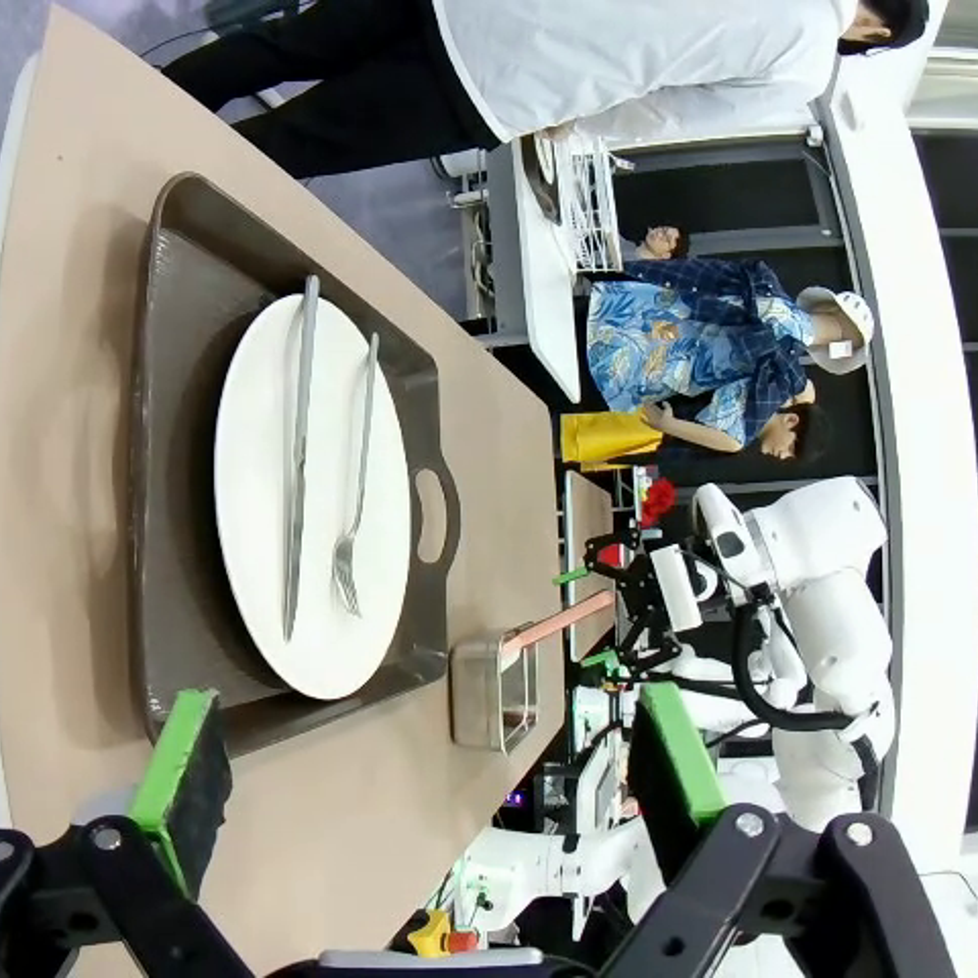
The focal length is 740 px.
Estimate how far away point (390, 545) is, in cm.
56.2
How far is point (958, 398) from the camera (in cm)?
368.2
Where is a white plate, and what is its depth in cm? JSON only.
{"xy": [333, 653], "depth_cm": 46.5}
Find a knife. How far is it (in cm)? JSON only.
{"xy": [310, 286], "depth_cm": 44.0}
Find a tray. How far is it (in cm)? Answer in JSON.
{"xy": [214, 263], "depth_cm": 39.6}
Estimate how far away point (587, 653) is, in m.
2.394
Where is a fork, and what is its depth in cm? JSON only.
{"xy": [343, 561], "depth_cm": 49.5}
